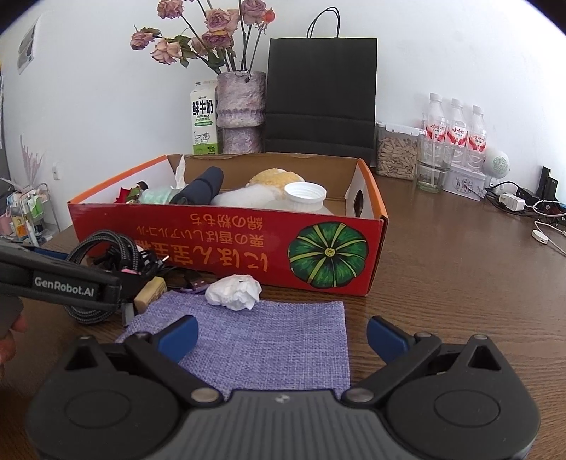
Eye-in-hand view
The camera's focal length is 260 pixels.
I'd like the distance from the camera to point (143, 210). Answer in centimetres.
19.9 centimetres, roughly.
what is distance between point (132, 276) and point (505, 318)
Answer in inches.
approx 12.7 inches
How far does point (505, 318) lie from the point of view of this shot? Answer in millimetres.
About 177 millimetres.
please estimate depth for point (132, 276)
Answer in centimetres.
Its depth is about 17.0 centimetres.
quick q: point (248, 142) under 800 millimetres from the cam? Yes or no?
yes
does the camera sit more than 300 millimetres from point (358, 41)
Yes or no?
yes
